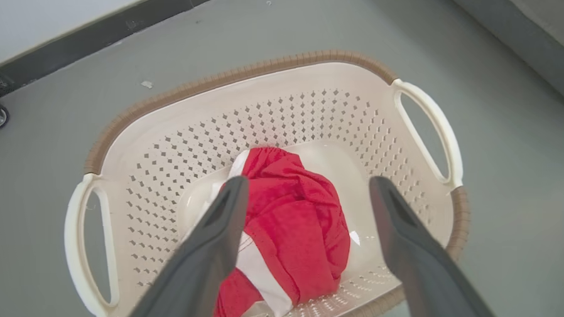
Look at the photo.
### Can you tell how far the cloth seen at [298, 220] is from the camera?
About 13 inches from the camera.

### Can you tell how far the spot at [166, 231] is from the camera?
About 14 inches from the camera.

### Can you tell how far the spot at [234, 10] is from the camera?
About 21 inches from the camera.

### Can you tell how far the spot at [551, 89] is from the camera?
About 17 inches from the camera.

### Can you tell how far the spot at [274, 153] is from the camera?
About 15 inches from the camera.

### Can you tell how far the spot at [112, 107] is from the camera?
About 19 inches from the camera.

